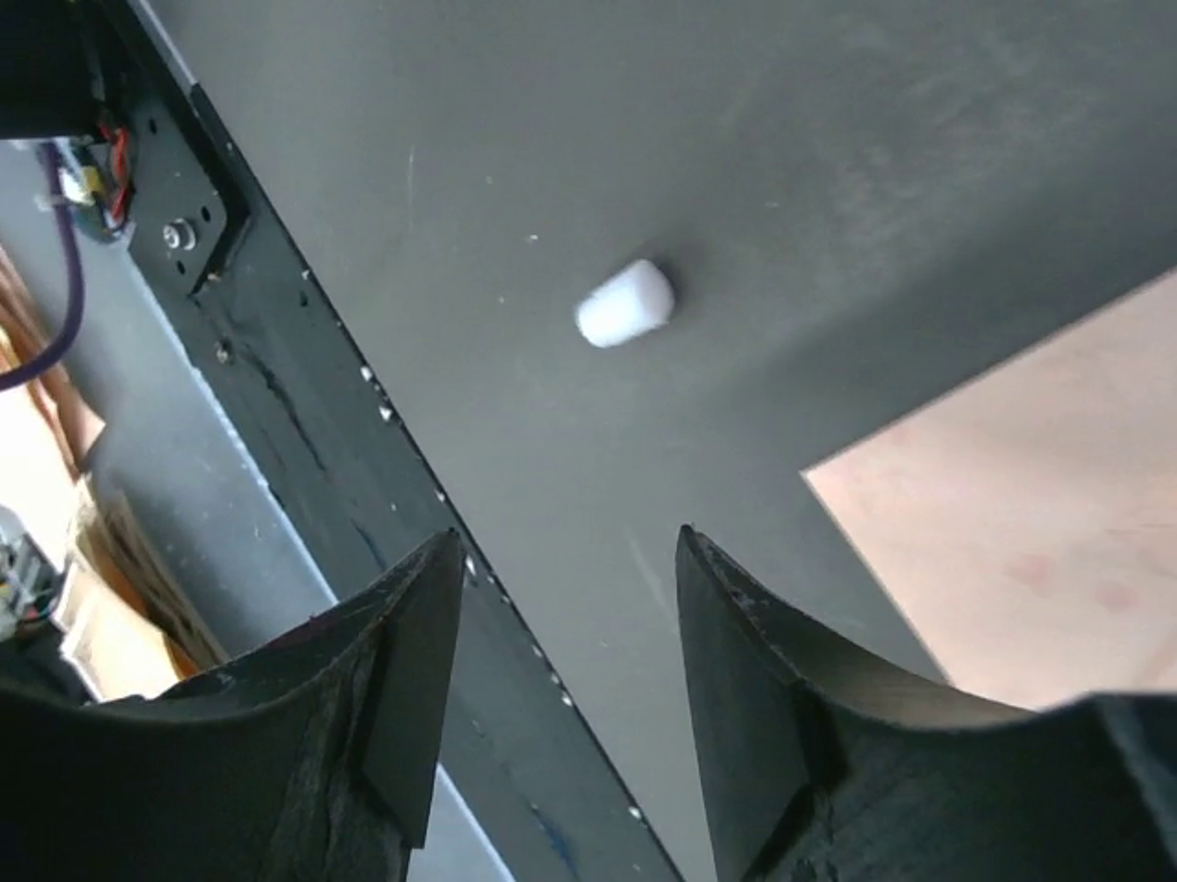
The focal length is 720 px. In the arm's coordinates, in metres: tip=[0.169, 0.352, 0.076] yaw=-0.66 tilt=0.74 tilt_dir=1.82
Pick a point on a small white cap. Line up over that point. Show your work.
Small white cap: at (631, 304)
Where the gripper would land: (710, 439)
Error right in the picture ≈ -0.019 m
Error up in the picture ≈ 0.037 m
Picture right, in the arm's axes = (cos(yaw), sin(yaw)) = (cos(-0.66), sin(-0.66)) = (0.790, -0.613)
Picture up, in the arm's axes = (-sin(yaw), cos(yaw)) = (0.613, 0.790)
Move = error right × picture right + error up × picture up = -0.019 × (0.790, -0.613) + 0.037 × (0.613, 0.790) = (0.008, 0.041) m
Goal = tip + move = (0.169, 0.352) + (0.008, 0.041) = (0.177, 0.393) m
Length of the move = √(0.008² + 0.041²) = 0.042 m
Lined up before the move (within 0.02 m)? 0.042 ≥ 0.02, so no
